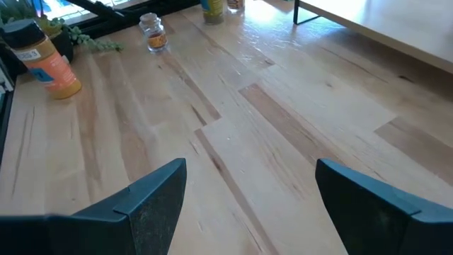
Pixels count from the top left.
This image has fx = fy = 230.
If I wanted my jaws lined up with the black cap at pixel (21, 32), how far would I slide sideways? No need to be exact. left: 29 cm
How far forward of the tool tip is the black cap at pixel (21, 32), along the tool axis? No need to be exact. 23 cm
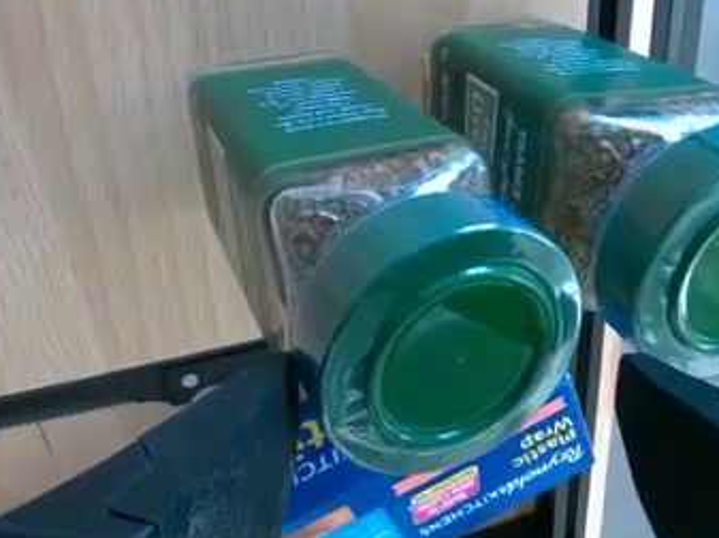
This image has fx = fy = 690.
If I wanted my jaws lined up with the green-lidded spice jar at pixel (694, 206), how far would I slide sideways? No need to be exact. right: 3 cm
